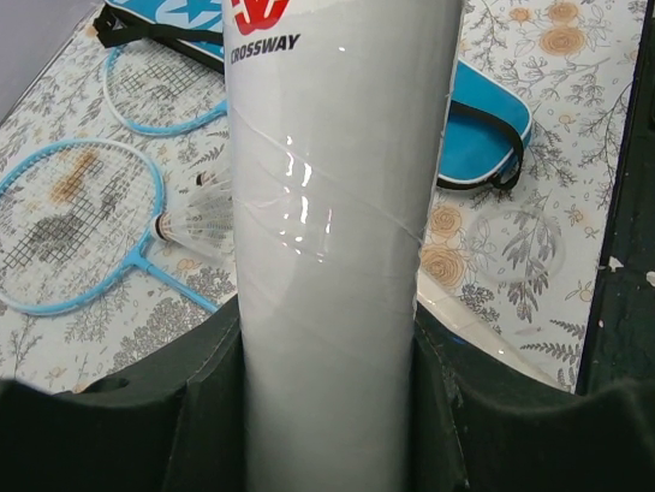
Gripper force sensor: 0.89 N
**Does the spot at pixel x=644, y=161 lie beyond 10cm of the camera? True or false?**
true

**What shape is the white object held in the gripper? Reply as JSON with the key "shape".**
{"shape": "cylinder"}

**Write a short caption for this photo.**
Gripper holding a white tube above badminton gear

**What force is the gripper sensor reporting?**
0.89 N

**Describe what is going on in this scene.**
A black gripper is holding a shiny white object marked CROSSWAY close to the camera. Behind it, blue-framed badminton rackets, shuttlecocks and a blue bag with black trim lie on a surface with a floral pattern.

